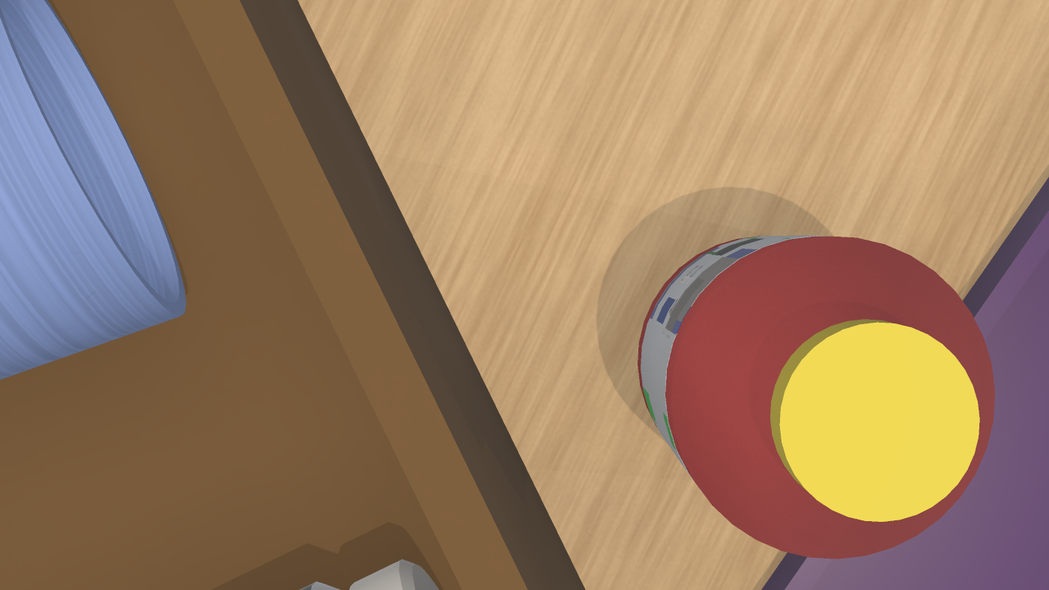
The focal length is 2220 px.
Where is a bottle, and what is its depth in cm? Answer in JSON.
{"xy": [818, 390], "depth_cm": 33.3}
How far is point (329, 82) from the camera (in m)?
0.46
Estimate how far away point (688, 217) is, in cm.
49.8
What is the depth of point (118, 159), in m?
0.49
